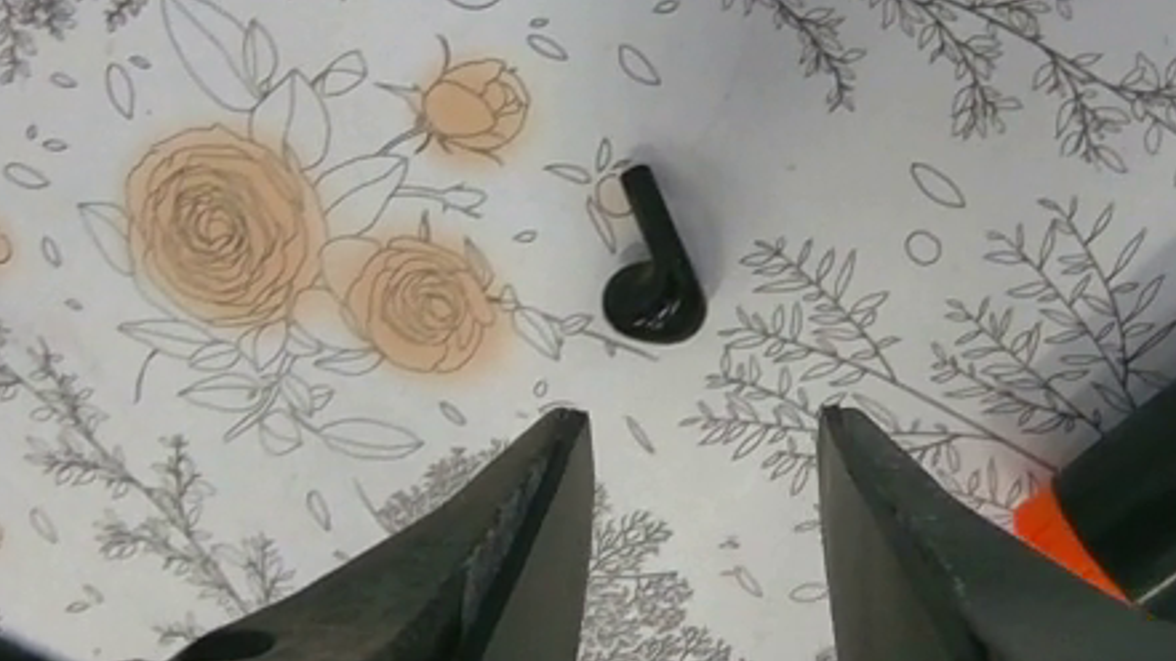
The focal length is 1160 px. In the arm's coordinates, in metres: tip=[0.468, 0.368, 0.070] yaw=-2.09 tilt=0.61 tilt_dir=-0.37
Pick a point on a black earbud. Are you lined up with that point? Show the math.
Black earbud: pixel (654, 299)
Spot straight below the gripper: (744, 300)
Offset right in the picture ≈ -0.017 m
Offset up in the picture ≈ 0.001 m
Picture right, in the arm's axes = (cos(yaw), sin(yaw)) = (cos(-2.09), sin(-2.09)) = (-0.496, -0.868)
Picture up, in the arm's axes = (-sin(yaw), cos(yaw)) = (0.868, -0.496)
Move = offset right × picture right + offset up × picture up = -0.017 × (-0.496, -0.868) + 0.001 × (0.868, -0.496) = (0.009, 0.014) m
Target = tip + move = (0.468, 0.368) + (0.009, 0.014) = (0.477, 0.382) m
Distance to move = √(0.009² + 0.014²) = 0.017 m
Lined up (within 0.02 m)? 0.017 < 0.02, so yes
